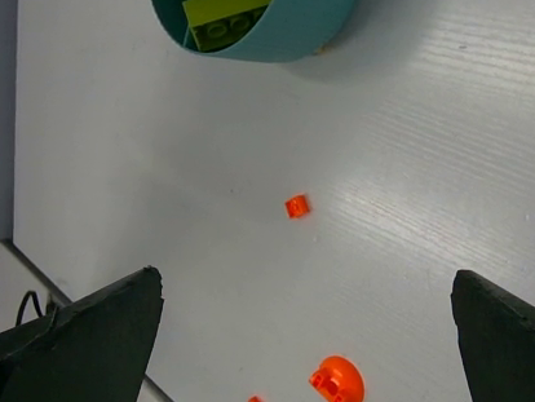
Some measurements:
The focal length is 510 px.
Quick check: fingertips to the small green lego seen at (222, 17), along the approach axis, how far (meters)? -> 0.224 meters
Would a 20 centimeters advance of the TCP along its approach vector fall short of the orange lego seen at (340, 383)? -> nope
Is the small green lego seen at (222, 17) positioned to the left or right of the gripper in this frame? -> left
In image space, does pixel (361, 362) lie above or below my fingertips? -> below
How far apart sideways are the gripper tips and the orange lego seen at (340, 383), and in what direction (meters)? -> 0.019 meters to the right
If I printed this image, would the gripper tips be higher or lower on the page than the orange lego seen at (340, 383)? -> higher
